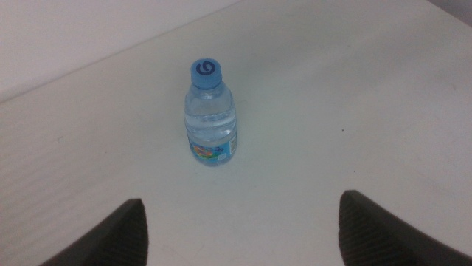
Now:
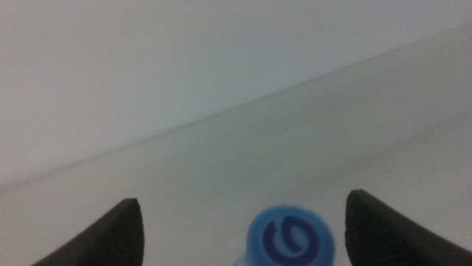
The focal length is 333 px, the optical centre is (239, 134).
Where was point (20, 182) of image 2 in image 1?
[43, 90]
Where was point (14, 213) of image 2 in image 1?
[48, 109]
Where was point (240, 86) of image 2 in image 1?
[187, 15]
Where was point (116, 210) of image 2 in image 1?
on the gripper
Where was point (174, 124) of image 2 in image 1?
[143, 45]
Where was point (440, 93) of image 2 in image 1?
[321, 14]
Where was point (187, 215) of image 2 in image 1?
[163, 99]
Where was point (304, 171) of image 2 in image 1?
[232, 70]
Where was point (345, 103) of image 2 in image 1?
[260, 23]
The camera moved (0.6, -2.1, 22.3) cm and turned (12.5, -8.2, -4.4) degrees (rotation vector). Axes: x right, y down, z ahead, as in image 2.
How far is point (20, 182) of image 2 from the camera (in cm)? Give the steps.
Same point in image 1: (43, 90)
Lens distortion: small
Corrected for the turn = (43, 90) rotated by (-12.5, 8.2, 4.4) degrees = (105, 151)
Disparity in x = 105 - 20 = 85 px
Pixels from centre = 105 - 239 = -134 px
Depth = (focal length · move right - pixels from centre · move ahead) / disparity = (333 · 0.6 - (-134) · 22.3) / 85 = (199.8 - (-2988.2)) / 85 = 3188 / 85 = 37.5 cm
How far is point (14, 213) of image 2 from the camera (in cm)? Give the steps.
Same point in image 1: (48, 109)
Lens distortion: small
Corrected for the turn = (48, 109) rotated by (-12.5, 8.2, 4.4) degrees = (106, 169)
Disparity in x = 106 - 14 = 92 px
Pixels from centre = 106 - 239 = -133 px
Depth = (focal length · move right - pixels from centre · move ahead) / disparity = (333 · 0.6 - (-133) · 22.3) / 92 = (199.8 - (-2965.9)) / 92 = 3165.7 / 92 = 34.4 cm
